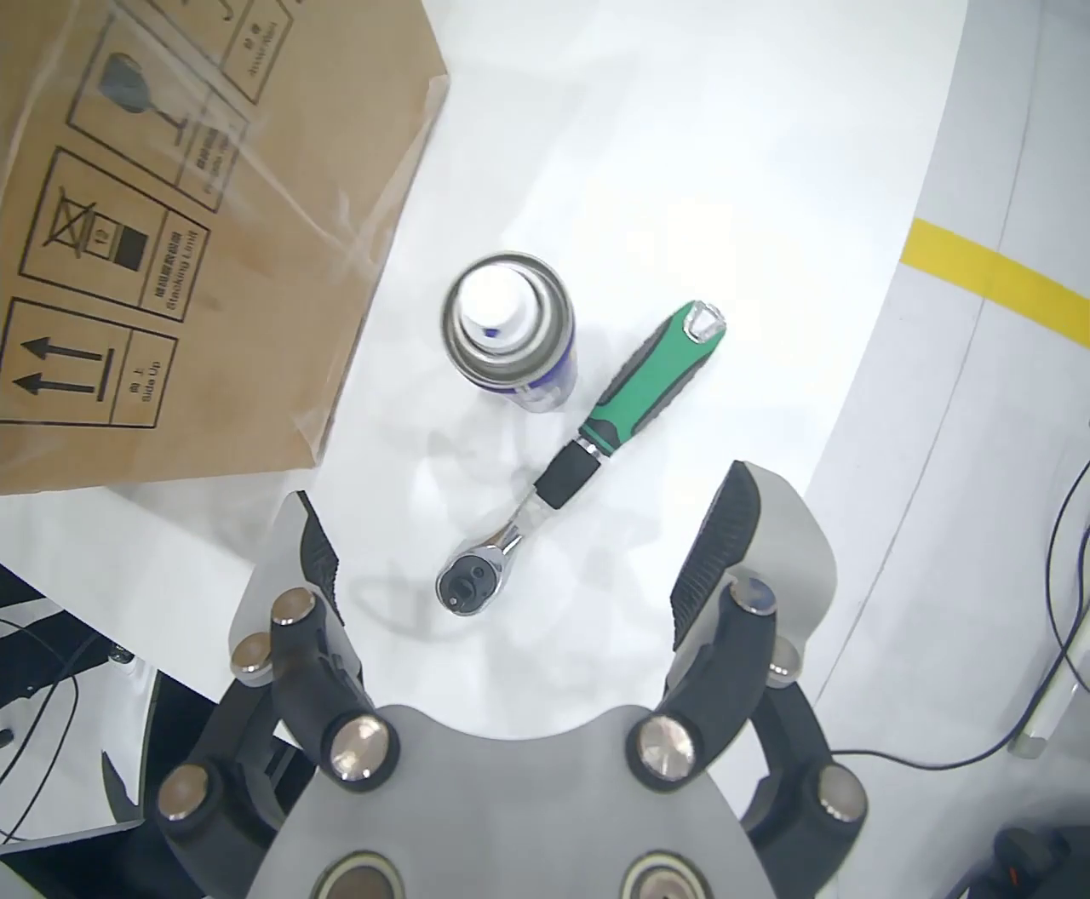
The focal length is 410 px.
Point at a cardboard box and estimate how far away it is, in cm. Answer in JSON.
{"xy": [206, 173], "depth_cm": 12.3}
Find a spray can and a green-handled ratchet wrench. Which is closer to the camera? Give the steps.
Spray can: pixel (508, 317), depth ≈ 11.0 cm
Green-handled ratchet wrench: pixel (668, 360), depth ≈ 18.8 cm
Compare the depths: 11.0 < 18.8
Closer to the camera: spray can
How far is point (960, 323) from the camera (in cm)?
74.1
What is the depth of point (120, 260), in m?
0.110
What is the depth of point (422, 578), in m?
0.239
